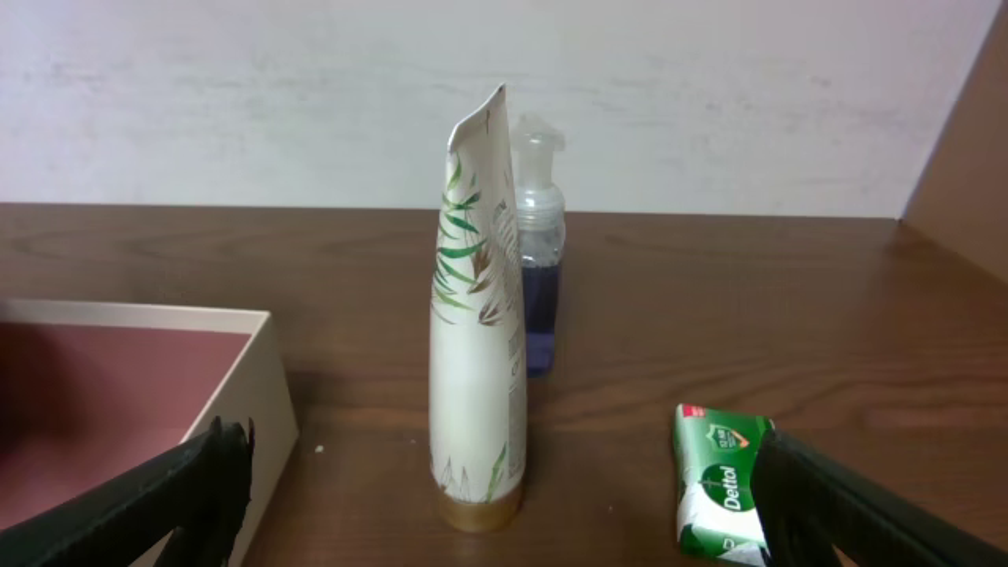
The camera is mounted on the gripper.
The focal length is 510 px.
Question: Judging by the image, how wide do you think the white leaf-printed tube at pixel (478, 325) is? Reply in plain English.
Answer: The white leaf-printed tube at pixel (478, 325) measures 3.7 centimetres across.

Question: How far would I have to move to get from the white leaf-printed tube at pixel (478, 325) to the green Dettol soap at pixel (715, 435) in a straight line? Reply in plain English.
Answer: The distance of the white leaf-printed tube at pixel (478, 325) from the green Dettol soap at pixel (715, 435) is about 17.4 centimetres.

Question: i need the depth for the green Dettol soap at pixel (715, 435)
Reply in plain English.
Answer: The camera sees the green Dettol soap at pixel (715, 435) at a depth of 29.1 centimetres.

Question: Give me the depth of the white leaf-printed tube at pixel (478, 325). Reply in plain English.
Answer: From the lens, the white leaf-printed tube at pixel (478, 325) is about 20.1 centimetres away.

